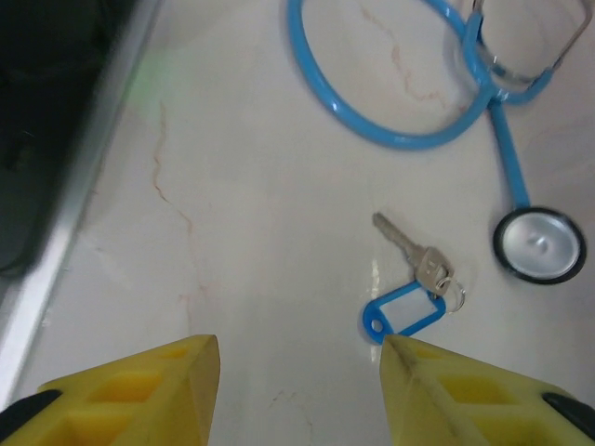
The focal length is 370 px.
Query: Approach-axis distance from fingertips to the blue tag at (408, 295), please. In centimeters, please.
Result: 8 cm.
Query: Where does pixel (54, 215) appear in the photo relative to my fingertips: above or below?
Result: Above.
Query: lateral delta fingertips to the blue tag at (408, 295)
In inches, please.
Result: Right: 2 in.
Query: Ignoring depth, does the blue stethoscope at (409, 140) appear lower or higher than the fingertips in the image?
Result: Higher.
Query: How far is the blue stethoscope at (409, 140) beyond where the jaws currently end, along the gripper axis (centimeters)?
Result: 14 cm.
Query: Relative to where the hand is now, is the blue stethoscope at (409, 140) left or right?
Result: Right.
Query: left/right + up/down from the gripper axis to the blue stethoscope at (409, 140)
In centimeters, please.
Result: Right: 6 cm; up: 2 cm.
